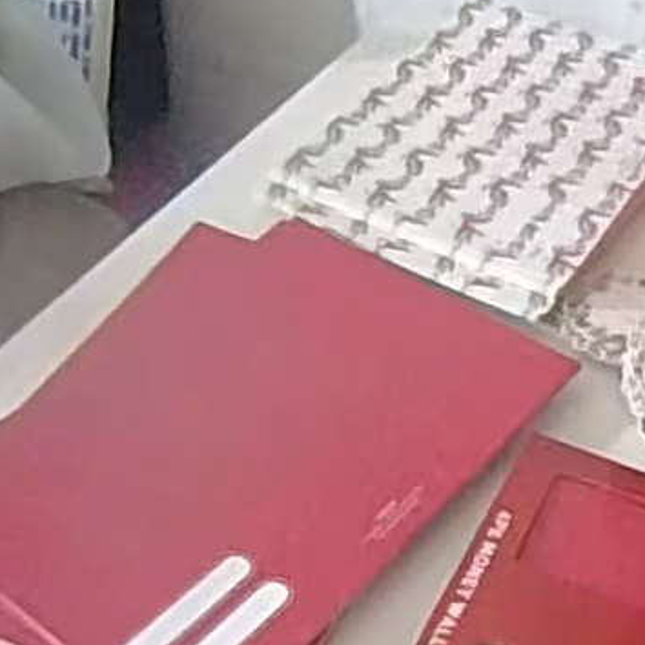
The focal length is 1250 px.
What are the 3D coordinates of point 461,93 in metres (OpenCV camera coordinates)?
(0.086, -0.141, 0.764)

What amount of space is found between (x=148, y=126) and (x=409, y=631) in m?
0.670

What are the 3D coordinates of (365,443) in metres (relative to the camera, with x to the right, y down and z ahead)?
(0.019, 0.053, 0.542)

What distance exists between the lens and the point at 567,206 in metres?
0.676

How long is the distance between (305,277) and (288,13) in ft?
1.720

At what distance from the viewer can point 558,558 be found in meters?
0.497

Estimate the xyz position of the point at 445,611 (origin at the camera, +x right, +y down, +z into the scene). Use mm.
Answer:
(47, 111, 475)

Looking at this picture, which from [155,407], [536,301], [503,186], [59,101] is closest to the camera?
[155,407]

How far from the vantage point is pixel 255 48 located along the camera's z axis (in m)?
1.089

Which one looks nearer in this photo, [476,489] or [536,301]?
[476,489]

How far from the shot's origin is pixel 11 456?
20.95 inches

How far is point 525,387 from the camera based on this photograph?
22.62 inches

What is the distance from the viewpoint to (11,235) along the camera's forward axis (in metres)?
0.873

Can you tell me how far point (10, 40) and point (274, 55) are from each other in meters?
0.264

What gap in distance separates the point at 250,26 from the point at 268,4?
0.025m

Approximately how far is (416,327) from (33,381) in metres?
0.182

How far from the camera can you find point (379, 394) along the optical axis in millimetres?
566

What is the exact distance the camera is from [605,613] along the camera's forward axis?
1.570ft

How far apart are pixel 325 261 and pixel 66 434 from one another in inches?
6.64

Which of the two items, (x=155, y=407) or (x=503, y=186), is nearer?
(x=155, y=407)

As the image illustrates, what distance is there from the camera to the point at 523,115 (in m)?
0.750

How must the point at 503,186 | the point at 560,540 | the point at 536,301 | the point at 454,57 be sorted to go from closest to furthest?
the point at 560,540, the point at 536,301, the point at 503,186, the point at 454,57

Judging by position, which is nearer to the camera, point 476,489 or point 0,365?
point 476,489
